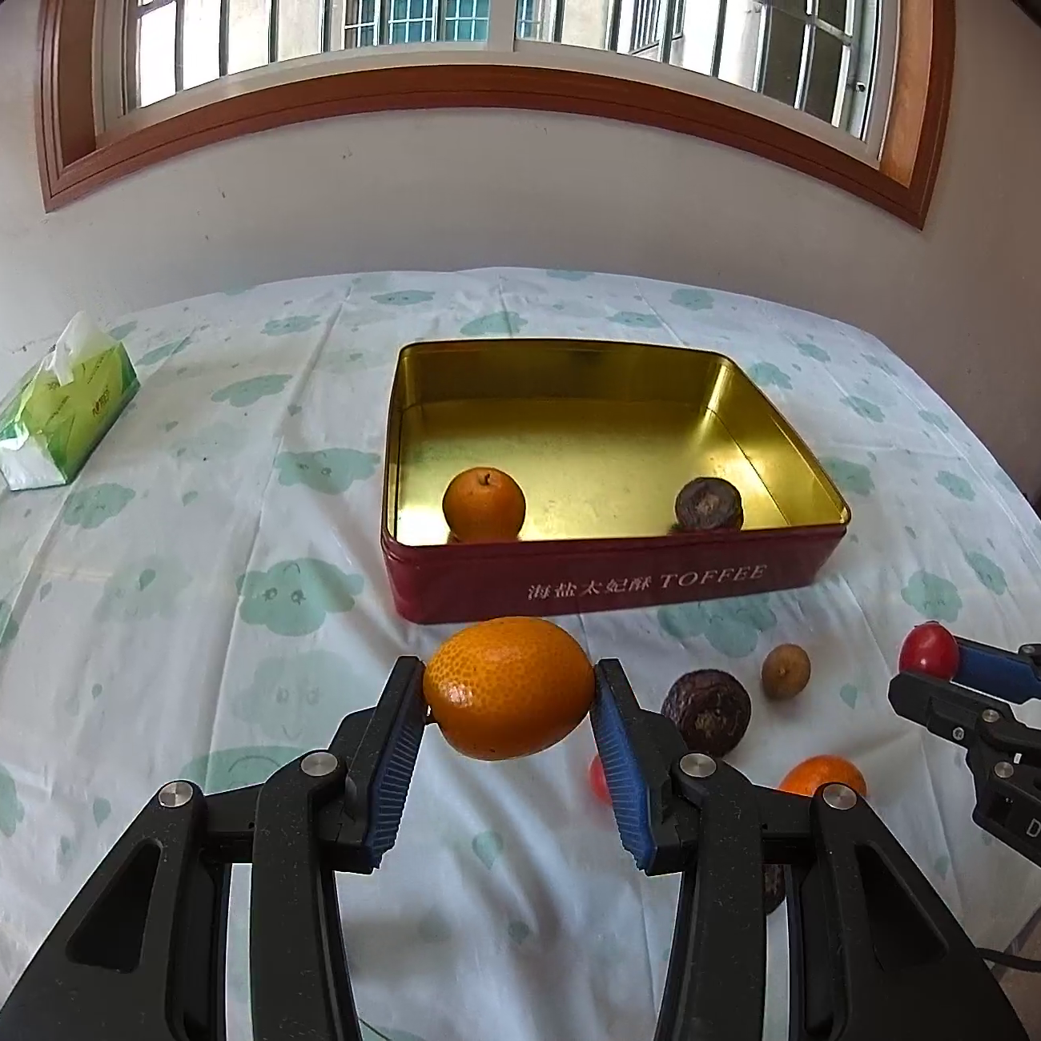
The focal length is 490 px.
> Depth of the orange citrus fruit from the viewer? Tell me briefly.
10.3 cm, roughly.
> Set the gripper width for the orange citrus fruit: how wide is it? Answer in a sentence.
I'd put it at 3.8 cm.
> From where this photo was taken, how far away is the red tin? Answer in a sentence.
I'd say 21.7 cm.
